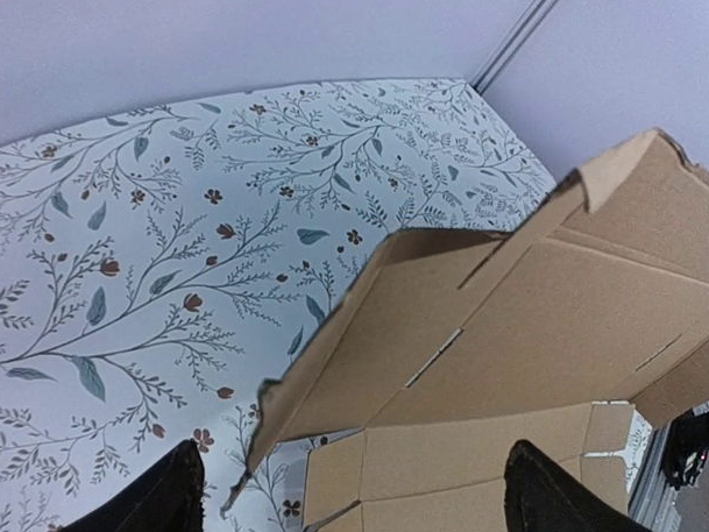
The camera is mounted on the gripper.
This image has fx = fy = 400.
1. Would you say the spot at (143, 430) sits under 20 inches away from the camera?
Yes.
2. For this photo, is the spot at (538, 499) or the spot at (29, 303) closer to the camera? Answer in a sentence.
The nearer one is the spot at (538, 499).
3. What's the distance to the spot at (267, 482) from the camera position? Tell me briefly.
9.7 inches from the camera.
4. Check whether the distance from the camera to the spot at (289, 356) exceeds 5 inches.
Yes.
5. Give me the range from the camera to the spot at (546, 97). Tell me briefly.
Roughly 27.1 inches.
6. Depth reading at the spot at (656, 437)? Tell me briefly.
About 18.0 inches from the camera.
